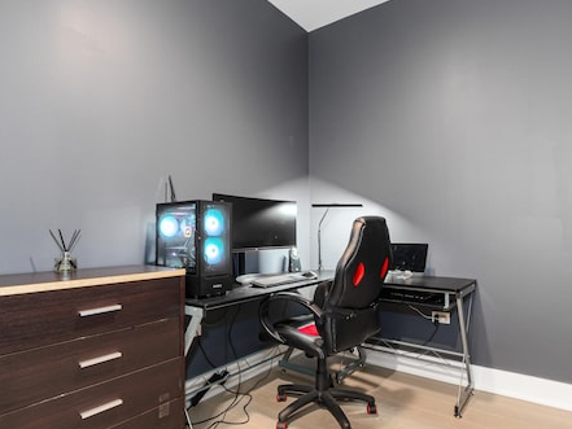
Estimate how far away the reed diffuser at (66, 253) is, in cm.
177.9
